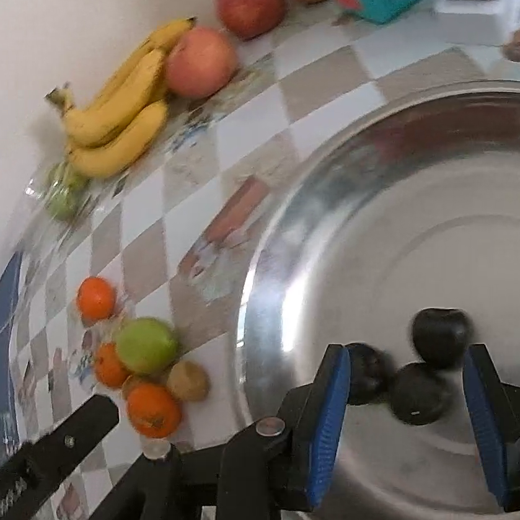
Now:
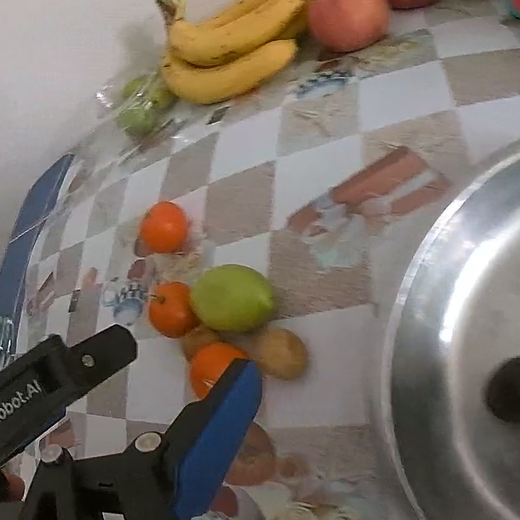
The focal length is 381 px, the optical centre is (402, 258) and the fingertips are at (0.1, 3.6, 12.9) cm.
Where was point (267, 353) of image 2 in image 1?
[174, 384]
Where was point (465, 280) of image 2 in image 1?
[299, 288]
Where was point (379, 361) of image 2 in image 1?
[233, 376]
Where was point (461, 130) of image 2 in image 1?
[295, 146]
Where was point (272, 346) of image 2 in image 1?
[176, 377]
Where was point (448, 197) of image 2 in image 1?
[270, 218]
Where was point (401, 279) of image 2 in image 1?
[240, 305]
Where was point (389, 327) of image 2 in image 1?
[237, 349]
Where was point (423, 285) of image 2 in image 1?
[259, 304]
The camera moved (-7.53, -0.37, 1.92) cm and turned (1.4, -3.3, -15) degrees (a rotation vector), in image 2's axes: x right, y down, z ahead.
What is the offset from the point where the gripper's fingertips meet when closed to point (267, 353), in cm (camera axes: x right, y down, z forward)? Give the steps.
In image 1: (174, 384)
Lens distortion: too large to triangulate
Depth by eye ≈ 17.8 cm
Right of the camera ≈ -6.8 cm
Down from the camera ≈ 4.8 cm
From the fingertips = (right, down, depth) − fingertips = (-6.8, 4.8, 17.8) − (0.1, 3.6, 12.9) = (-6.9, 1.2, 4.9) cm
If I closed now, would that point be between the fingertips? no
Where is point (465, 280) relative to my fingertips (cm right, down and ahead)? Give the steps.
In image 1: (299, 288)
Lens distortion: small
Corrected for the turn = (299, 288) rotated by (-1.4, 3.3, 15) degrees = (316, 272)
Shift in x = 316 − 465 = -149 px
Pixels from centre = 316 − 402 = -86 px
Depth = (focal length × move right − pixels from centre × move ahead) ÷ shift = (381 × (-7.53) − (-86) × 1.92) ÷ (-149) = (-2868.93 − (-165.12)) ÷ (-149) = -2703.81 ÷ (-149) = 18.1 cm
Right of the camera = (x − centre x) × depth ÷ focal length = (465 − 402) × 18.1 ÷ 381 = 3.0 cm
Down from the camera = (y − centre y) × depth ÷ focal length = (280 − 258) × 18.1 ÷ 381 = 1.0 cm
From the fingertips = (right, down, depth) − fingertips = (3.0, 1.0, 18.1) − (0.1, 3.6, 12.9) = (2.9, -2.6, 5.2) cm
If I closed now, would that point be between the fingertips? no
